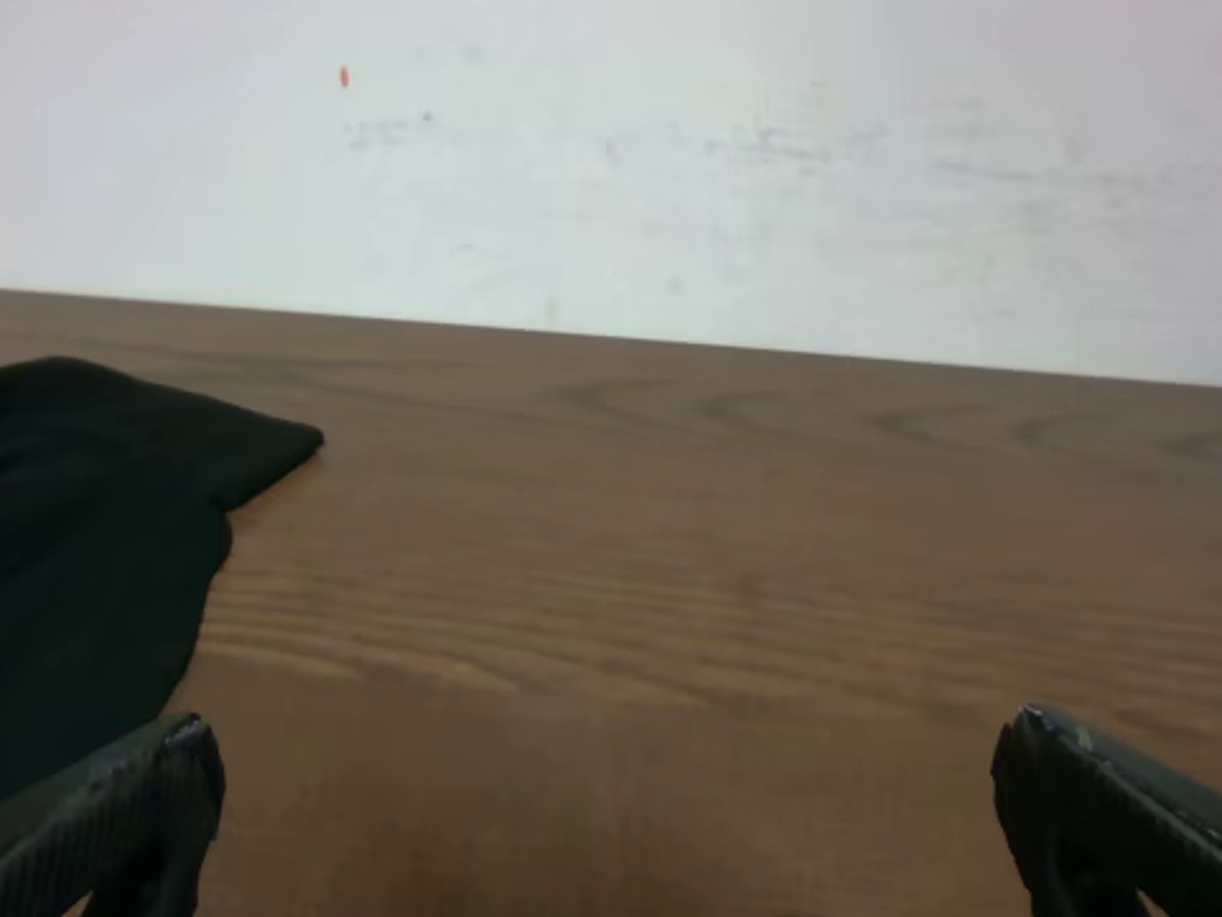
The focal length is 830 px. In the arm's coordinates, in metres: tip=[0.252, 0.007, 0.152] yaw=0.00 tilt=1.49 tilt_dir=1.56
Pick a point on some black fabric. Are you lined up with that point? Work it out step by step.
Black fabric: pixel (14, 536)
Going straight down, the gripper lands: below the image
Gap right in the image ≈ -0.252 m
Gap up in the image ≈ 0.230 m
Image right, in the arm's axes = (cos(yaw), sin(yaw)) = (cos(0.00), sin(0.00)) = (1.000, 0.000)
Image up, in the arm's axes = (-sin(yaw), cos(yaw)) = (0.000, 1.000)
Move = gap right × image right + gap up × image up = -0.252 × (1.000, 0.000) + 0.230 × (0.000, 1.000) = (-0.252, 0.230) m
New position = tip + move = (0.252, 0.007) + (-0.252, 0.230) = (0.000, 0.237) m
Distance to move = √((-0.252)² + 0.230²) = 0.341 m
Lined up (within 0.02 m)? 0.341 ≥ 0.02, so no
